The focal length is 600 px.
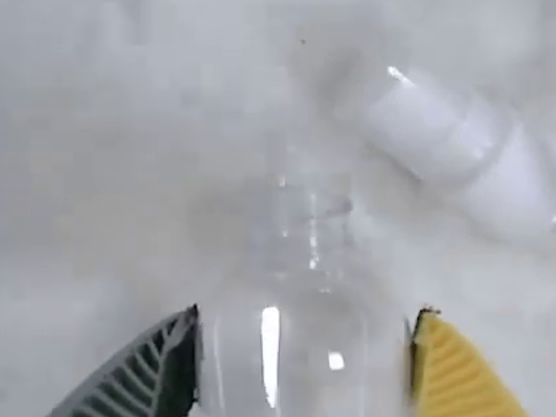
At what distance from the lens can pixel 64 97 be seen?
123 millimetres

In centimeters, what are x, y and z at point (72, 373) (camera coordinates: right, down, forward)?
(-5.0, 4.1, 14.5)

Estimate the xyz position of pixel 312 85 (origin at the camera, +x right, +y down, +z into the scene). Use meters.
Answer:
(0.007, -0.025, 0.123)

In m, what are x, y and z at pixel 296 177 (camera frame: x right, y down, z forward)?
(0.004, -0.007, 0.129)

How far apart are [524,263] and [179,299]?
0.262 ft

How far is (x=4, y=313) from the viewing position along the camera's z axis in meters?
0.139

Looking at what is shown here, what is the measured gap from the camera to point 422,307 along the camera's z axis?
0.140 metres

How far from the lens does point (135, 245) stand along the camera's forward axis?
13.4 centimetres

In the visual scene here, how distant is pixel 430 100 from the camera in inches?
4.91

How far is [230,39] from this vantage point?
0.120 metres

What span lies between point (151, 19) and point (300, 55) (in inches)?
1.17

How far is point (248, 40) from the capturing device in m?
0.120

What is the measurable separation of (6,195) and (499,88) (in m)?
0.106

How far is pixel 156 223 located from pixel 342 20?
5.7cm

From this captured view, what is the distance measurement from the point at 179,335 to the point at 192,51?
5.6 cm

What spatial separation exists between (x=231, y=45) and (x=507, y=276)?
0.081 meters

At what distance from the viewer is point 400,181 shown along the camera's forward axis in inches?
5.14

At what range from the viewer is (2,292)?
0.137 m
